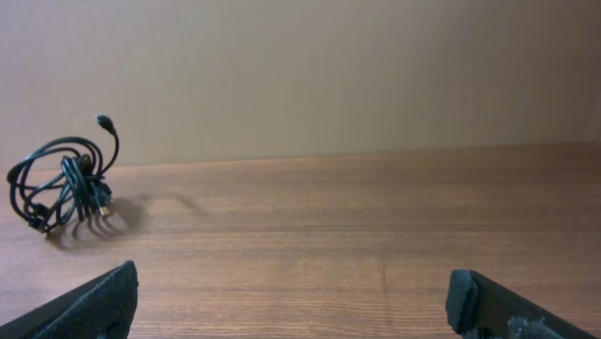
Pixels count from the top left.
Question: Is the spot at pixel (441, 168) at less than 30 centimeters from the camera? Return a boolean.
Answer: false

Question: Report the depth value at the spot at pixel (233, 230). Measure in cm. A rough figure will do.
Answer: Around 44 centimeters.

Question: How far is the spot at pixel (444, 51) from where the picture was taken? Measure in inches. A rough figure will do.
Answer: 21 inches or so.

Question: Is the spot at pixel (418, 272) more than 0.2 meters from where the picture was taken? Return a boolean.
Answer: true

